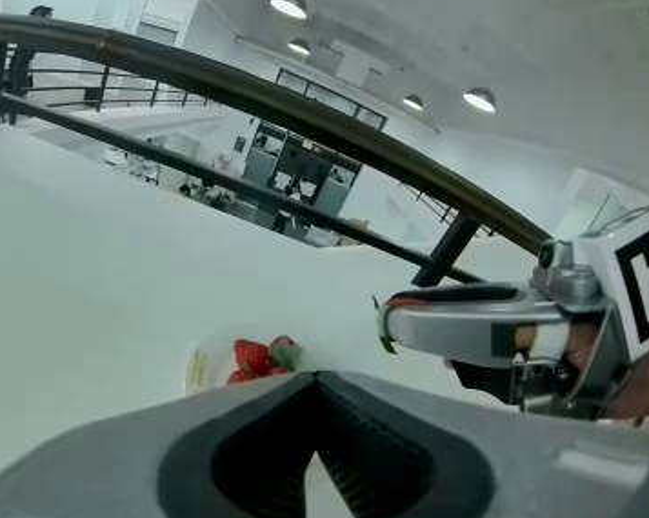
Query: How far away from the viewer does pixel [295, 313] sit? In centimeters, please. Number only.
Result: 37.7
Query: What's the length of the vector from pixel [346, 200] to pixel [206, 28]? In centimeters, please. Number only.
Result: 569.6
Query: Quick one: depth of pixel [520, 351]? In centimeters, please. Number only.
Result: 13.8
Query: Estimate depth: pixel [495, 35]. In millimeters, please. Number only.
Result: 3089
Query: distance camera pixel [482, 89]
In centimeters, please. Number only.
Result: 331.1
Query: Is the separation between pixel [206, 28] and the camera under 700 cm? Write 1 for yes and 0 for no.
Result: 1
